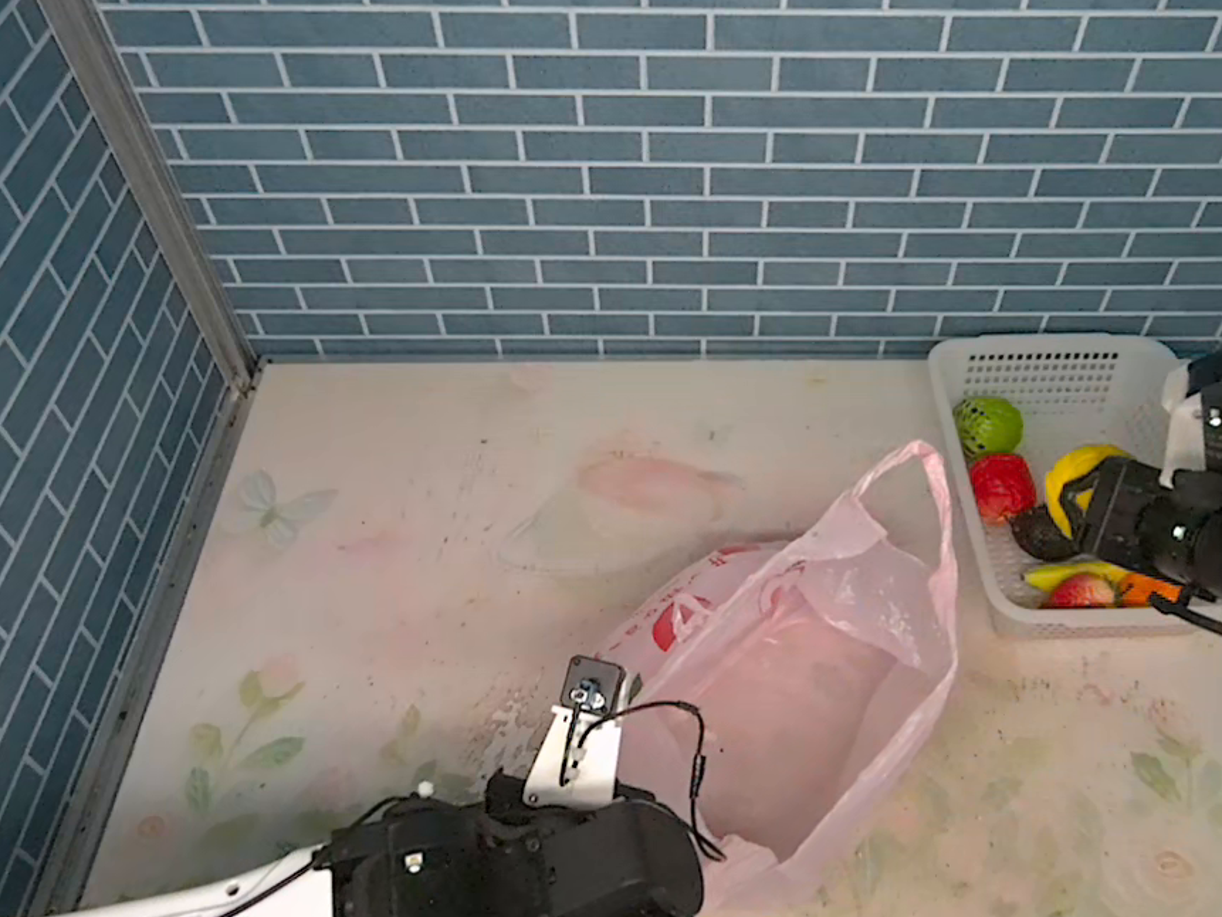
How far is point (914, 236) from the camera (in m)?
1.143
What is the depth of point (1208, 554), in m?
0.583
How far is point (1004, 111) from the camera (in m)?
1.028
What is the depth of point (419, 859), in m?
0.479
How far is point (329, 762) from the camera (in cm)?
92.8
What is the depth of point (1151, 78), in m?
1.003
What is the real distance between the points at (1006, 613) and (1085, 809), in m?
0.180
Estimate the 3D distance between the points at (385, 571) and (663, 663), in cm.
42.1
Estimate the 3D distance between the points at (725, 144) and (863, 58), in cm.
15.5
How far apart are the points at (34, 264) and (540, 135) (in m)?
0.466
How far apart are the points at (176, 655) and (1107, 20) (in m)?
1.055
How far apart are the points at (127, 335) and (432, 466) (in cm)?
32.7
